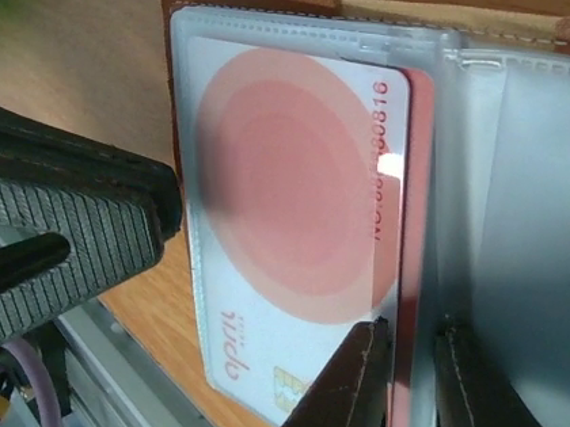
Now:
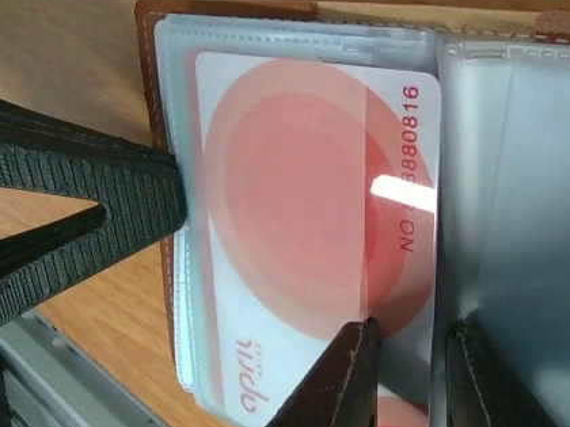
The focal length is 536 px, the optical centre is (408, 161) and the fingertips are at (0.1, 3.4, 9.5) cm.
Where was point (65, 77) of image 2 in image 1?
[138, 73]
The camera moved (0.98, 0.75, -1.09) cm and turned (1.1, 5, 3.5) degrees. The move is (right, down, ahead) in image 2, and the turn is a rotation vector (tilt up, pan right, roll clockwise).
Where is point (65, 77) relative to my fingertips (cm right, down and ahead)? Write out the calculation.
Same point in image 1: (138, 73)
Lens distortion: small
With the camera's turn undone = (138, 73) rotated by (-1.1, -5, -3.5) degrees = (72, 98)
Disparity in y = 98 − 77 = 21 px
Pixels from centre = 98 − 161 = -63 px
Depth = (focal length × move down − pixels from centre × move ahead) / disparity = (536 × 0.75 − (-63) × (-1.09)) / 21 = (402 − 68.67) / 21 = 333.33 / 21 = 15.9 cm
Right of the camera = (x − centre x) × depth / focal length = (65 − 408) × 15.9 / 536 = -10.2 cm
Down from the camera = (y − centre y) × depth / focal length = (77 − 161) × 15.9 / 536 = -2.5 cm
Offset = (right, down, depth) − fingertips = (-10.2, -2.5, 15.9) − (0.1, 3.4, 9.5) = (-10.3, -5.9, 6.4) cm
Between the fingers? no
